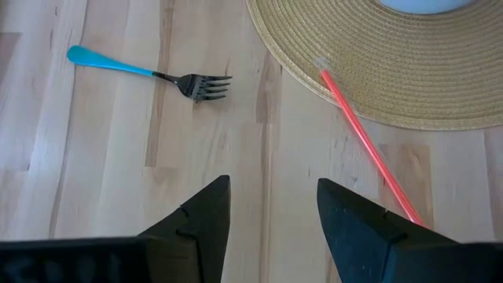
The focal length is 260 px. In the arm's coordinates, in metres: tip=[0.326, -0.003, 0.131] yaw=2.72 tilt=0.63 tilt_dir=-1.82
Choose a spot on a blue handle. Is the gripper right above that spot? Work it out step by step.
Blue handle: pixel (150, 72)
Spot straight below the gripper: (282, 201)
Offset right in the image ≈ -0.133 m
Offset up in the image ≈ 0.130 m
Image right, in the arm's axes = (cos(yaw), sin(yaw)) = (cos(2.72), sin(2.72)) = (-0.912, 0.409)
Image up, in the arm's axes = (-sin(yaw), cos(yaw)) = (-0.409, -0.912)
Move = offset right × image right + offset up × image up = -0.133 × (-0.912, 0.409) + 0.130 × (-0.409, -0.912) = (0.068, -0.173) m
Goal = tip + move = (0.326, -0.003) + (0.068, -0.173) = (0.394, -0.176) m
Length of the move = √(0.068² + (-0.173)²) = 0.186 m
Lined up (within 0.02 m)? 0.186 ≥ 0.02, so no
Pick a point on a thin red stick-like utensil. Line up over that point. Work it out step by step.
Thin red stick-like utensil: pixel (365, 141)
Spot straight below the gripper: (282, 201)
Offset right in the image ≈ 0.074 m
Offset up in the image ≈ 0.051 m
Image right, in the arm's axes = (cos(yaw), sin(yaw)) = (cos(2.72), sin(2.72)) = (-0.912, 0.409)
Image up, in the arm's axes = (-sin(yaw), cos(yaw)) = (-0.409, -0.912)
Move = offset right × image right + offset up × image up = 0.074 × (-0.912, 0.409) + 0.051 × (-0.409, -0.912) = (-0.088, -0.016) m
Goal = tip + move = (0.326, -0.003) + (-0.088, -0.016) = (0.238, -0.019) m
Length of the move = √((-0.088)² + (-0.016)²) = 0.089 m
Lined up before moving (within 0.02 m)? 0.089 ≥ 0.02, so no
